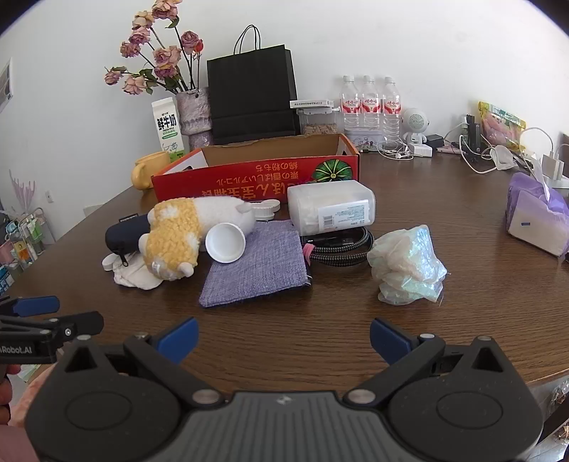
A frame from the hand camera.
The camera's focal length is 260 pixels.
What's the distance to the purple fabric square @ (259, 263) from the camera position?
0.237 metres from the camera.
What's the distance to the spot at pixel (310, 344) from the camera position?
0.183 metres from the camera.
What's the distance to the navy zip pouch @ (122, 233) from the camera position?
0.275 metres from the camera.
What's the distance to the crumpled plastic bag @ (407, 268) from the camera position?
0.171 metres from the camera.
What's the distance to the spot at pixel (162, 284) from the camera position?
0.258 metres from the camera.
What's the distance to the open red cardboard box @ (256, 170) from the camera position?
0.361 metres from the camera.
